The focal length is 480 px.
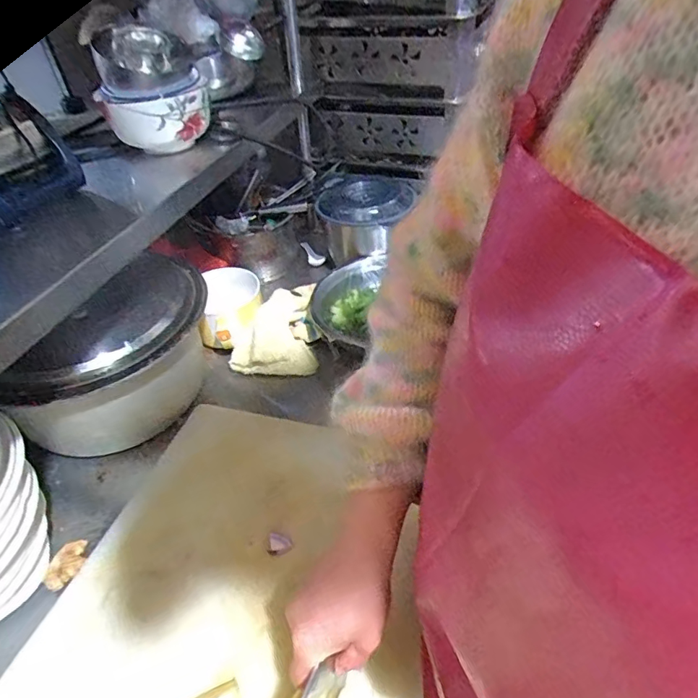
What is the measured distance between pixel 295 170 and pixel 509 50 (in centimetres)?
82.4

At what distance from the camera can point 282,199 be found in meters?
0.96

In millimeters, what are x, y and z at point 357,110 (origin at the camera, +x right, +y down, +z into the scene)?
(17, -474, 957)

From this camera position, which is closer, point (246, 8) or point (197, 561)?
point (197, 561)

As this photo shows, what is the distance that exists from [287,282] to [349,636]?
2.365 ft

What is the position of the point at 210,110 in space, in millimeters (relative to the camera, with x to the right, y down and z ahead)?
(-193, -333, 669)

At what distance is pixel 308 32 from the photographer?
87.6 cm

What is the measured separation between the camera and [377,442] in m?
0.37

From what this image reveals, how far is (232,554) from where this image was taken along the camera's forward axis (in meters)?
0.53

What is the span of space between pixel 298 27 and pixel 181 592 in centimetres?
90.4

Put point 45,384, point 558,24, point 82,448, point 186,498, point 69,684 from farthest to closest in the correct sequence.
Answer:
1. point 82,448
2. point 186,498
3. point 45,384
4. point 69,684
5. point 558,24

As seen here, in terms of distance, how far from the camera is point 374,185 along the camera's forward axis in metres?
0.91

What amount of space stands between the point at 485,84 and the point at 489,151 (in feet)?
0.10

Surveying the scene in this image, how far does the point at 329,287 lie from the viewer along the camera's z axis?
84.1 cm

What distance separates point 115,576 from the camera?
516 millimetres

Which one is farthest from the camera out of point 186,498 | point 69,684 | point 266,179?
point 266,179

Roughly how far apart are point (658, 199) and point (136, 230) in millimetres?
504

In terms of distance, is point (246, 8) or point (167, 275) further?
point (246, 8)

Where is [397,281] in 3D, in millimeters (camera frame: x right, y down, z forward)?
(40, -55, 389)

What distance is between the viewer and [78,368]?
21.68 inches

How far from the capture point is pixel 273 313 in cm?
79.7

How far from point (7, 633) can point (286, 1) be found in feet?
3.24

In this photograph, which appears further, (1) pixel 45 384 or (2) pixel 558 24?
(1) pixel 45 384
